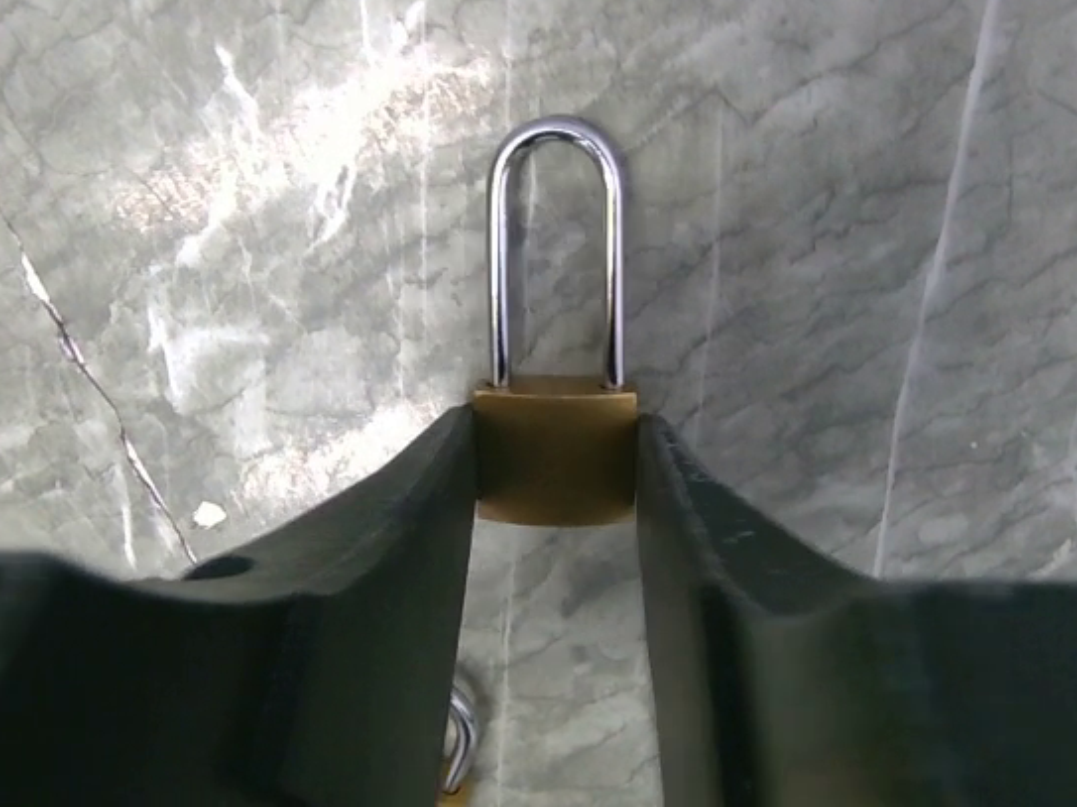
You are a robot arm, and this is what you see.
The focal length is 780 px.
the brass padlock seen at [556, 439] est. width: 2.5cm
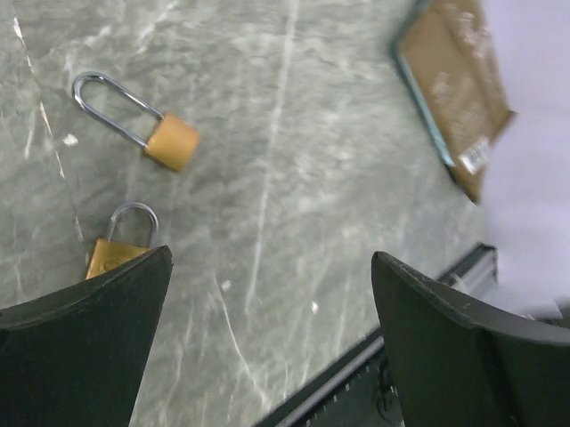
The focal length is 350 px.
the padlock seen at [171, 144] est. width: 2.4cm
